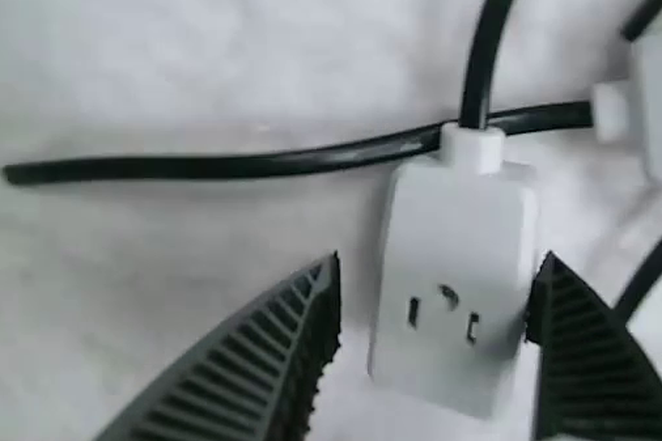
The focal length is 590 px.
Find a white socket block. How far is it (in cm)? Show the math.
Location: (459, 236)
Edge pixels: (434, 402), (475, 150)
Size in the image = sqrt((475 - 434)^2 + (402 - 150)^2) = 255 px
Physical size: about 5.2 cm
Depth = focal length * physical size / size in the image = 590 * 5.2 / 255 = 12.0 cm
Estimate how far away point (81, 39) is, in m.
0.121
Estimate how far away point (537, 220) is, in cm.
11.4
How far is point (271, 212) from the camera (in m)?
0.134
